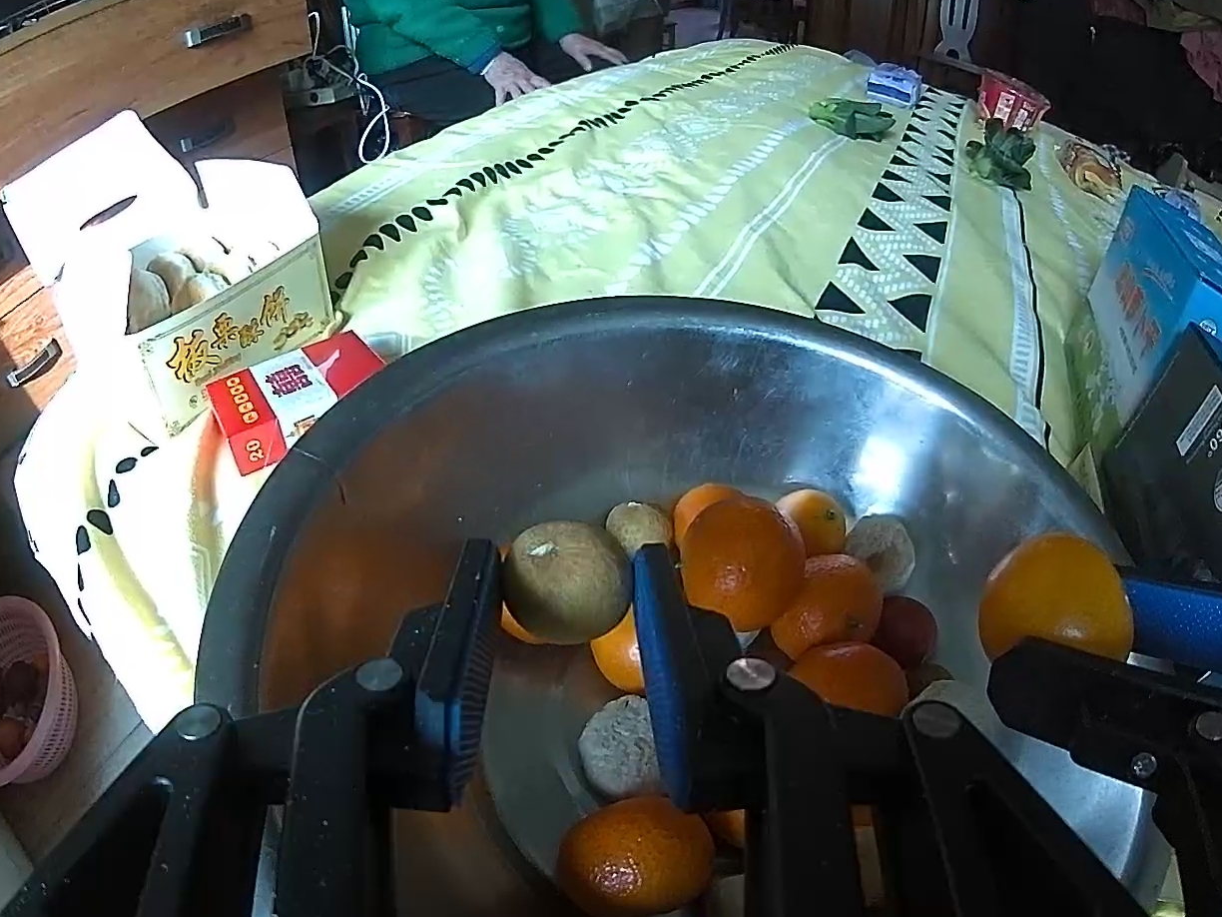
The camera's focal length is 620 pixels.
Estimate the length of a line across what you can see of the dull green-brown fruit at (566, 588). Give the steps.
Actual span ≈ 2.4 cm
Opposite edges: (566, 520), (566, 644)
Span in pixels = 644 - 520 = 124 px
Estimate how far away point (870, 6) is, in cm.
151.9
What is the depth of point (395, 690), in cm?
7.2
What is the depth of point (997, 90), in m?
0.716
